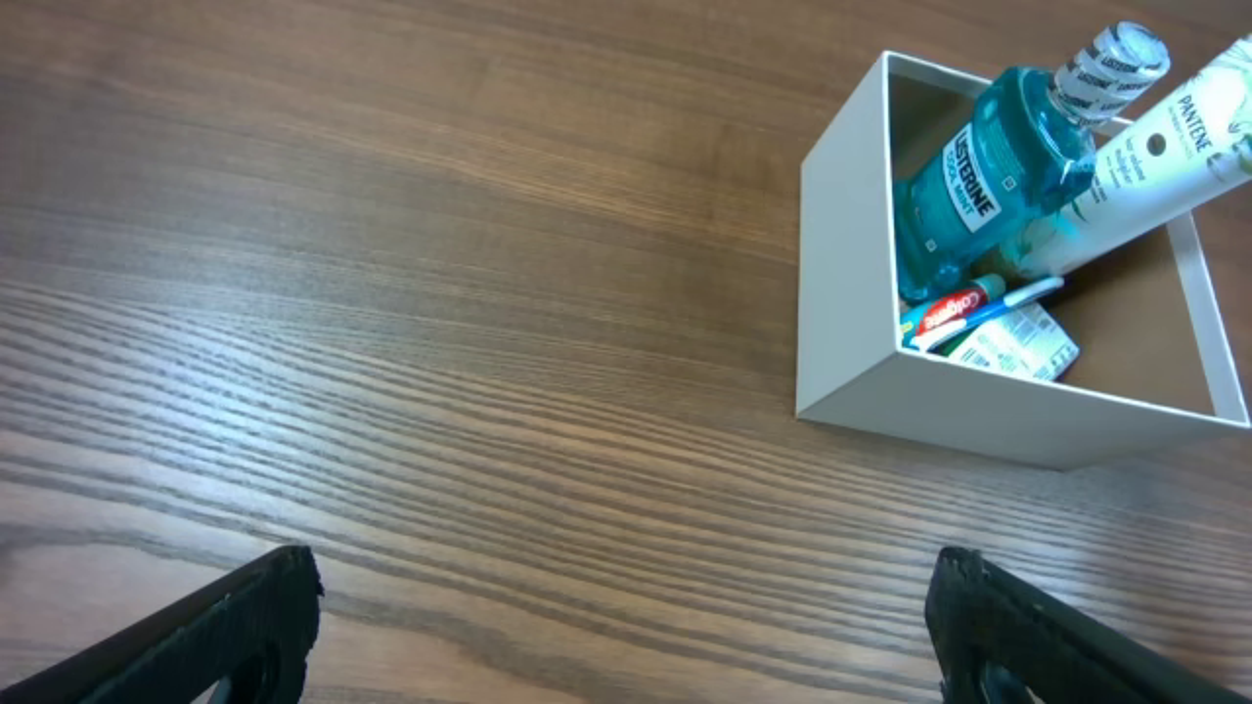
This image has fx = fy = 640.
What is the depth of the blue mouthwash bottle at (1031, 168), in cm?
33.2
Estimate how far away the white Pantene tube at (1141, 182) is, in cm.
33.3
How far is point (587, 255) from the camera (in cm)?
37.8
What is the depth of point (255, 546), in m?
0.286
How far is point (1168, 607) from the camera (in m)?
0.366
